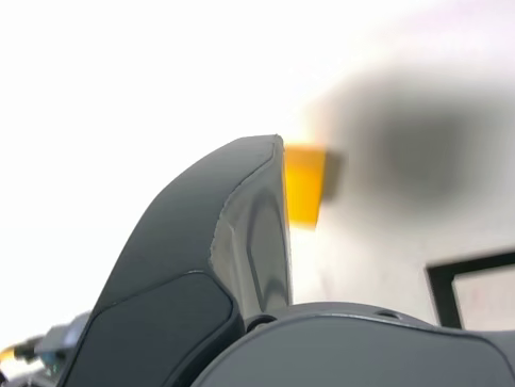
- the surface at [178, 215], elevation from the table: 197 millimetres
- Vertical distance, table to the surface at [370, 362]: 228 millimetres
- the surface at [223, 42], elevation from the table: 0 millimetres
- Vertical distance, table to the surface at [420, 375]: 229 millimetres
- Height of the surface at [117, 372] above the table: 229 millimetres
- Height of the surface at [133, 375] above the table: 230 millimetres
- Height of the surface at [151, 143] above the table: 0 millimetres
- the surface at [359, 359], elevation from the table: 227 millimetres
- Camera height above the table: 267 millimetres
